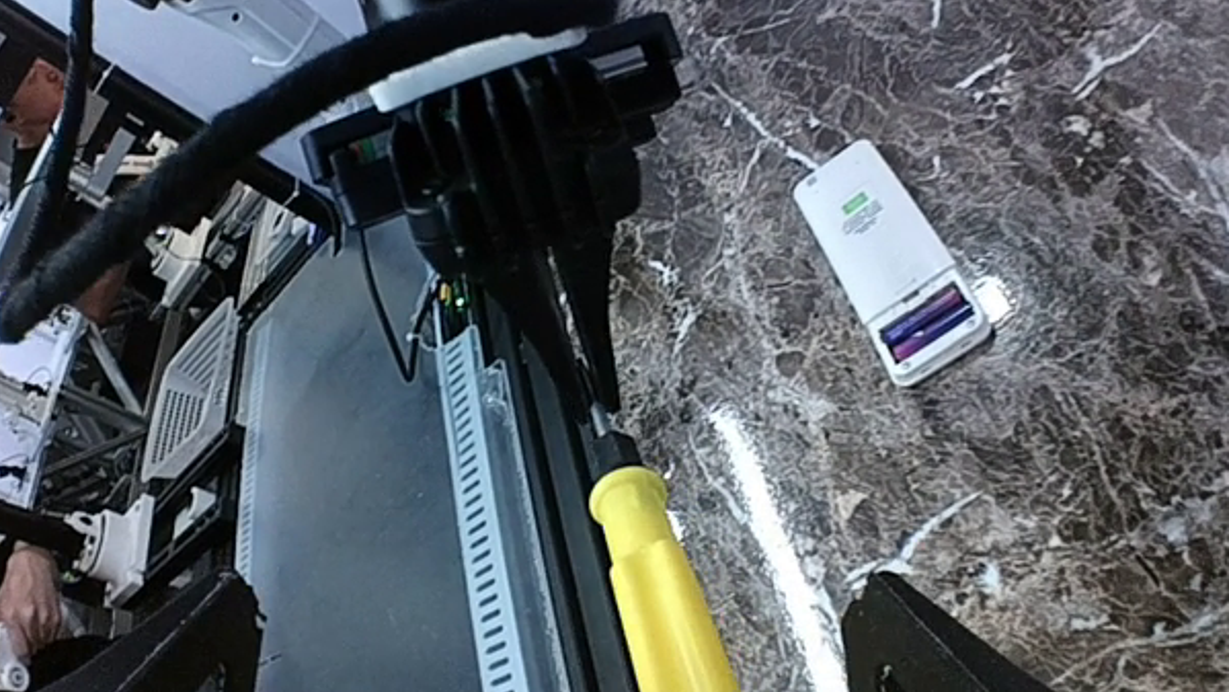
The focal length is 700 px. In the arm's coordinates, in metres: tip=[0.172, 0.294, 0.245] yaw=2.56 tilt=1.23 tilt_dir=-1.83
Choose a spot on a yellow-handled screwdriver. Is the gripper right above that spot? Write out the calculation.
Yellow-handled screwdriver: at (676, 647)
Going straight down, the gripper lands at: (684, 639)
Error right in the image ≈ -0.002 m
Error up in the image ≈ -0.001 m
Image right, in the arm's axes = (cos(yaw), sin(yaw)) = (cos(2.56), sin(2.56)) = (-0.836, 0.549)
Image up, in the arm's axes = (-sin(yaw), cos(yaw)) = (-0.549, -0.836)
Move = error right * image right + error up * image up = -0.002 * (-0.836, 0.549) + (-0.001) * (-0.549, -0.836) = (0.002, 0.000) m
Goal = tip + move = (0.172, 0.294) + (0.002, 0.000) = (0.174, 0.294) m
Distance to move = sqrt(0.002^2 + 0.000^2) = 0.002 m
Lined up (within 0.02 m)? 0.002 < 0.02, so yes
